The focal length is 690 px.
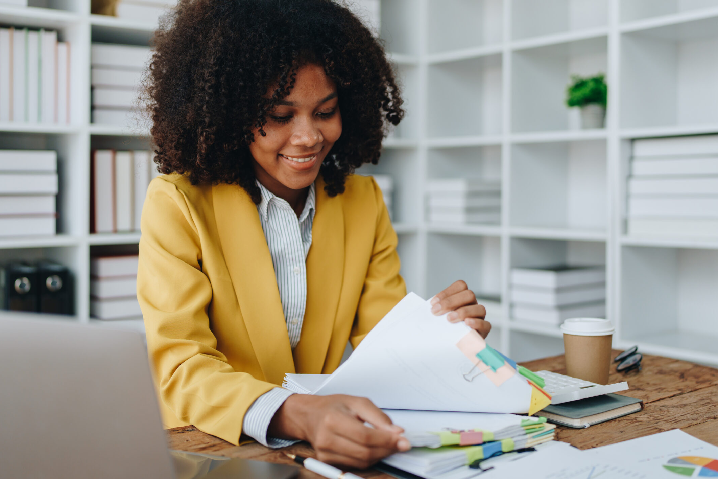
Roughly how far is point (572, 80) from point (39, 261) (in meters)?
2.15

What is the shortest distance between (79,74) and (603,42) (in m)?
1.85

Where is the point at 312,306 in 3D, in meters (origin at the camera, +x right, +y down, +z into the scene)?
(-0.09, 0.14, 1.42)

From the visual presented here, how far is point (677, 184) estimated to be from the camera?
7.41ft

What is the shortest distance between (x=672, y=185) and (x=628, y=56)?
49 centimetres

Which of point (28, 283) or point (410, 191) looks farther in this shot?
point (410, 191)

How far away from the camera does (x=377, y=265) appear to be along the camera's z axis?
1.54 m

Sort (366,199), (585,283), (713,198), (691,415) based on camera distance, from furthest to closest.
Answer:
(585,283)
(713,198)
(366,199)
(691,415)

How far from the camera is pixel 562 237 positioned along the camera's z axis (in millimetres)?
2541

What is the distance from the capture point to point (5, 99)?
2236 mm

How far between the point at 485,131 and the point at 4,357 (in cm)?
281

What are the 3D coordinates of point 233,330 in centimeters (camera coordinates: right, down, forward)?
(-23, 16, 126)

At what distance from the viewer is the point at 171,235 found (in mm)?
1202

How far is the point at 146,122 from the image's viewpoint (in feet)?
5.09

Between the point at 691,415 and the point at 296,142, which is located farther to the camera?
the point at 296,142

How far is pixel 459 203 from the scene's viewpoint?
2919 mm

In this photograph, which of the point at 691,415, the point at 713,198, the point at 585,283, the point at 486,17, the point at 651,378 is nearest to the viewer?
the point at 691,415

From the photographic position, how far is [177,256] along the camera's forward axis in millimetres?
1194

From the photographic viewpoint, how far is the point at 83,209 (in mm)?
2301

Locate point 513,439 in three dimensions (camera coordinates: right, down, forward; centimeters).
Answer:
(19, 25, 85)

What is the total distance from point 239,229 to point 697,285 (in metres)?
1.92

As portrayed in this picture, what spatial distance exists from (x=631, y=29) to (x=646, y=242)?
0.73 m

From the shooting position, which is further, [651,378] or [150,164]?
[150,164]
